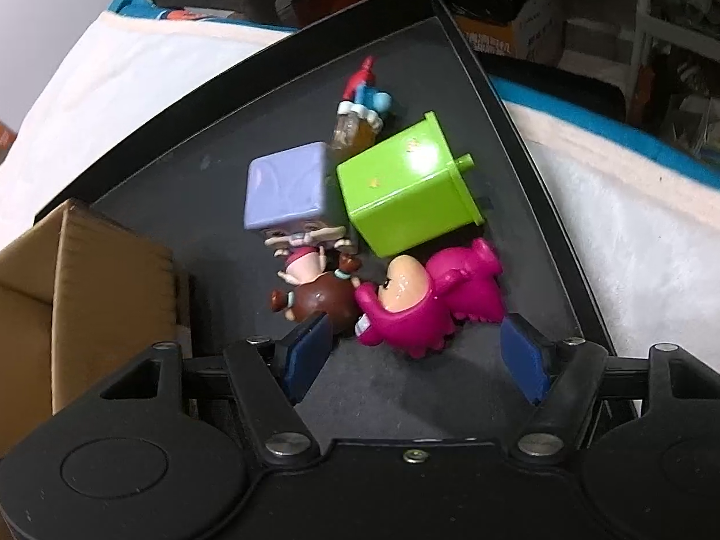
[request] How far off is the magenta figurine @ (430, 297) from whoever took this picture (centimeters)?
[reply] 16.2 cm
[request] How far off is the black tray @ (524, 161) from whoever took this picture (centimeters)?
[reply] 17.6 cm
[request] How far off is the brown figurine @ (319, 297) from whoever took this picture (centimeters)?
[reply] 17.8 cm
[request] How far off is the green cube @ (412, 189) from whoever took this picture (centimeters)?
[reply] 16.3 cm
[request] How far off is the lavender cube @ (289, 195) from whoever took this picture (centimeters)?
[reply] 18.3 cm
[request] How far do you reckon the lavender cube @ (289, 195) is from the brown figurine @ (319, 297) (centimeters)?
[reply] 4.6 cm
